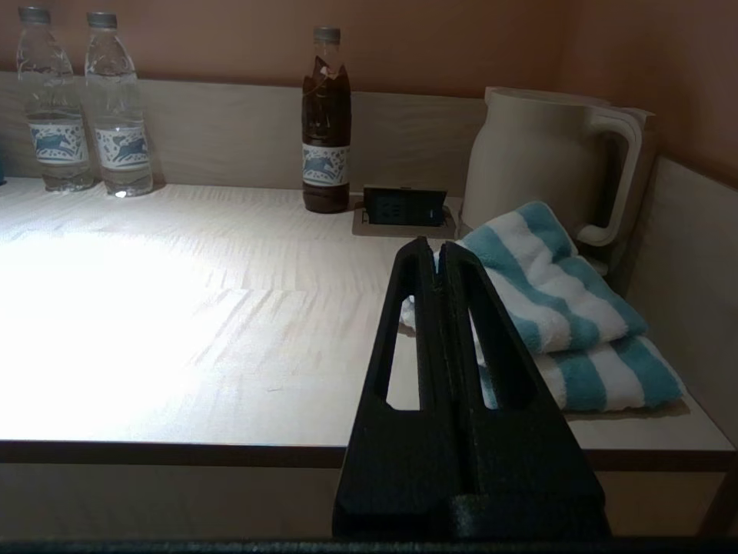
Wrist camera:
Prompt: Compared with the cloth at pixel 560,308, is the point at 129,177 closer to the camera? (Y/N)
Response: N

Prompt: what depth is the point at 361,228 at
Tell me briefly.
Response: About 646 mm from the camera.

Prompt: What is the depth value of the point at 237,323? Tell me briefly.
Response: Around 437 mm.

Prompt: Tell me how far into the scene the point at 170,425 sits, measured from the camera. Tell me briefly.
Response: It's roughly 327 mm from the lens.

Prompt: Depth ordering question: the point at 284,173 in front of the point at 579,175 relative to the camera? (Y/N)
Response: N

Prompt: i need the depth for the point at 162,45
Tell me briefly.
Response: Maybe 708 mm.

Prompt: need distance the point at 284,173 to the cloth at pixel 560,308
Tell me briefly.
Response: 523 mm or so.

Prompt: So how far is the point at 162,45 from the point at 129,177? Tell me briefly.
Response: Looks like 189 mm.

